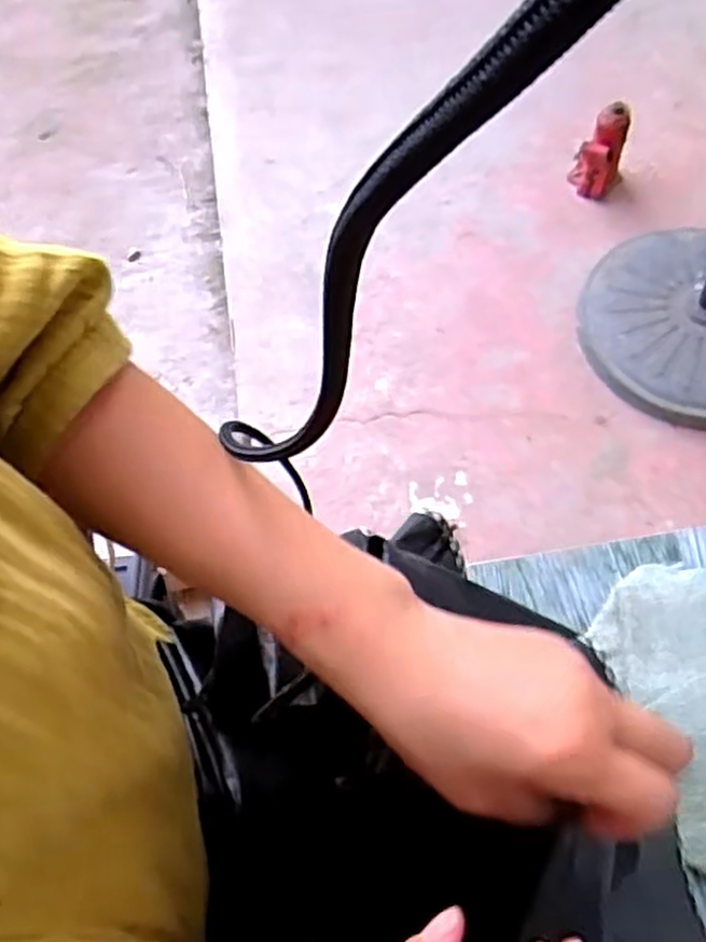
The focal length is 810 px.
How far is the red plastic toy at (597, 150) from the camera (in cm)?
143.0
